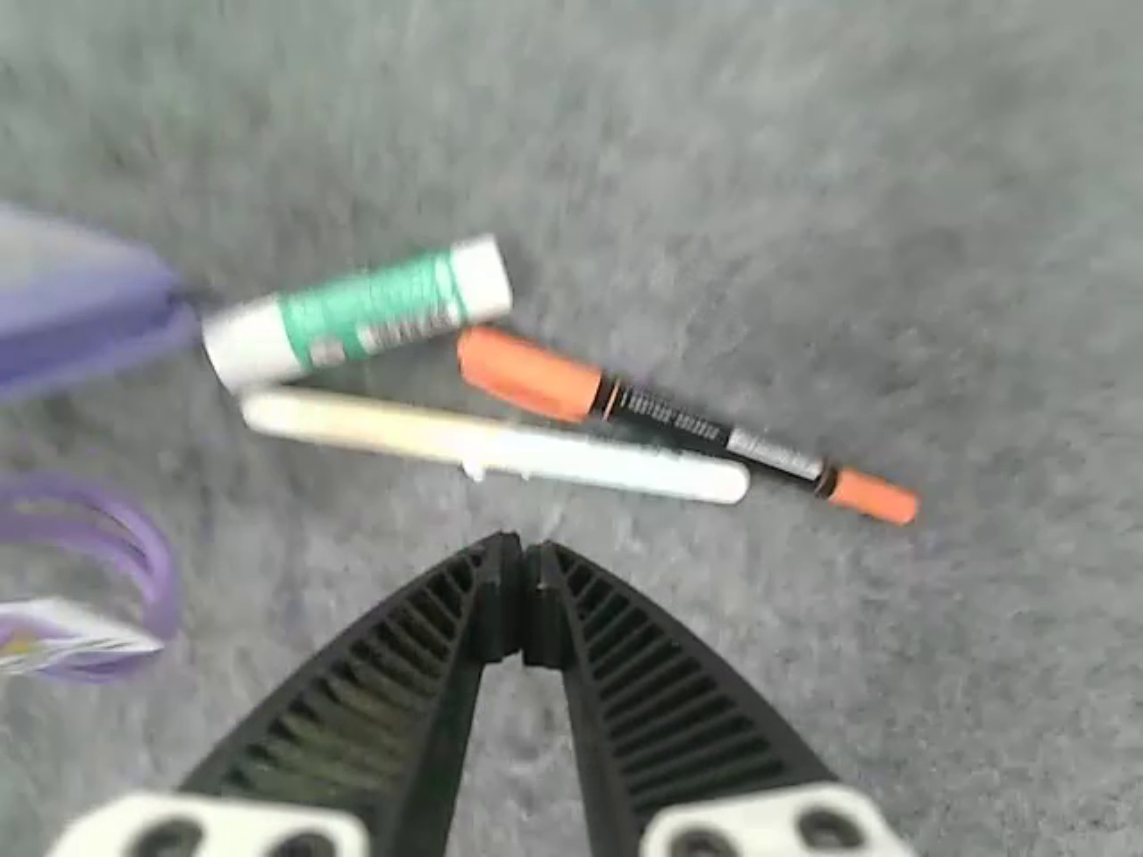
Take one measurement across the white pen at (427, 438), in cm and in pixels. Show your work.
Actual size ≈ 14.7 cm
Endpoints: (242, 408), (746, 492)
Apparent size = √((746 − 242)² + (492 − 408)²) = 511 px
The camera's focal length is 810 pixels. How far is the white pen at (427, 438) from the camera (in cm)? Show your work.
Depth = focal length × actual size / apparent size = 810 × 14.7 / 511 = 23.3 cm
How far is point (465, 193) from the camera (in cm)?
23.6
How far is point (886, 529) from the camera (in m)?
0.243
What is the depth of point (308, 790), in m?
0.080
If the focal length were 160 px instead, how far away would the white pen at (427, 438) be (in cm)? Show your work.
Depth = focal length × actual size / apparent size = 160 × 14.7 / 511 = 4.6 cm
